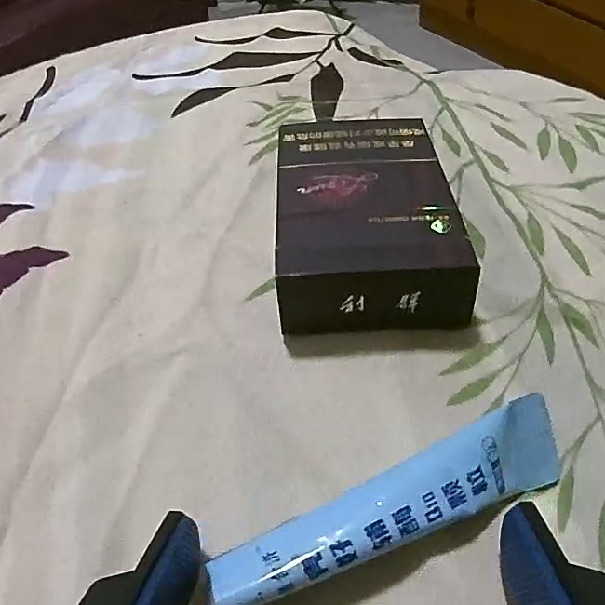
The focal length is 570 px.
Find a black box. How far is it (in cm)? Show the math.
Pixel: (369, 237)
Opposite edges: (275, 229), (461, 222)
Size in pixels = sqrt((461 - 275)^2 + (229 - 222)^2) = 186 px
Actual size: about 5.3 cm
Distance = focal length * actual size / size in pixels = 570 * 5.3 / 186 = 16.2 cm
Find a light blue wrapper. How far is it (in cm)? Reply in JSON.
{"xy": [504, 456], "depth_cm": 12.5}
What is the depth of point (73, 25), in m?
1.379
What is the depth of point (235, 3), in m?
2.041
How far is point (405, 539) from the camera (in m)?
0.114
